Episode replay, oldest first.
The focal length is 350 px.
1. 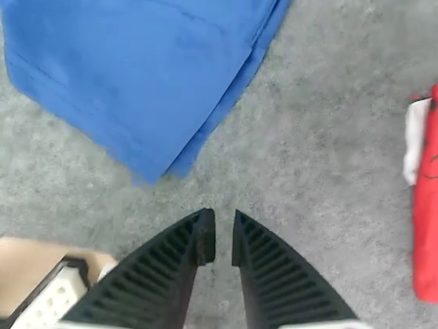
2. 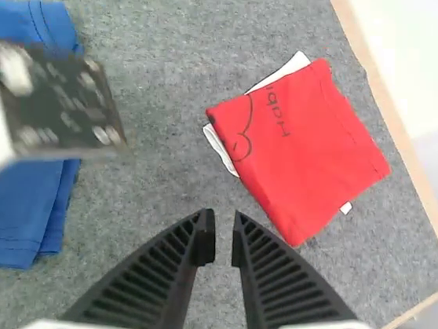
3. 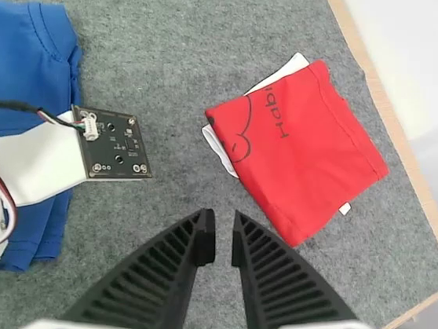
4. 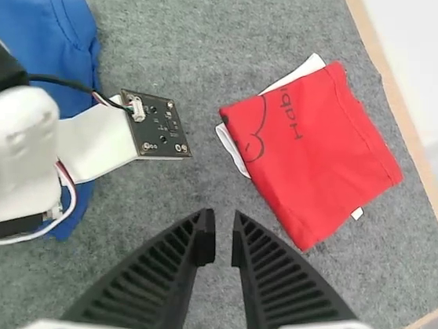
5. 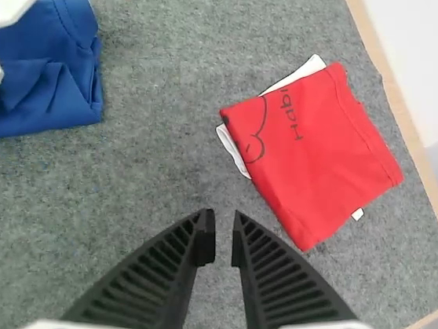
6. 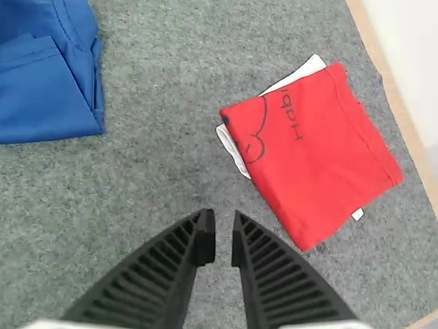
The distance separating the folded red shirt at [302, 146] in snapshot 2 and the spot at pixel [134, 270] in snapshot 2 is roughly 10.8 inches.
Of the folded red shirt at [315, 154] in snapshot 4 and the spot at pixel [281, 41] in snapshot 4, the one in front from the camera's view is the folded red shirt at [315, 154] in snapshot 4.
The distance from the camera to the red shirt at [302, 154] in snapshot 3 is 13.5 inches.
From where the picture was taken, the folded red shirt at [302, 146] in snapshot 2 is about 13.7 inches away.
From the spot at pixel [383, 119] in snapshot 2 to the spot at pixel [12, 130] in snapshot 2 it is 18.1 inches.
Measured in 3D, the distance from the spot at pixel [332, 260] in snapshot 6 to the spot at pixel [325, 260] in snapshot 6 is 0.3 inches.
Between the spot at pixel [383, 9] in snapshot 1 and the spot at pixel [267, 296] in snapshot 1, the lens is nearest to the spot at pixel [267, 296] in snapshot 1.
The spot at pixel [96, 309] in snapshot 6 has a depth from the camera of 3.2 inches.
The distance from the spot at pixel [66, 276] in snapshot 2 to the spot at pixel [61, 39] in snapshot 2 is 7.1 inches.
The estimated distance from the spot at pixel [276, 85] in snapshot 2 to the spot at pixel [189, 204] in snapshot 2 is 6.1 inches.
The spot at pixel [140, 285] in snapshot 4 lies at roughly 3.7 inches from the camera.
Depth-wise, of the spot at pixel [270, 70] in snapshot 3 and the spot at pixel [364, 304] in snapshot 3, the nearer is the spot at pixel [364, 304] in snapshot 3.
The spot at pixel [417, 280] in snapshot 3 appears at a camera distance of 15.6 inches.
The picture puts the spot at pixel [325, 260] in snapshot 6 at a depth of 13.6 inches.
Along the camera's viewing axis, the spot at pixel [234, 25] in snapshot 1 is 8.6 inches out.
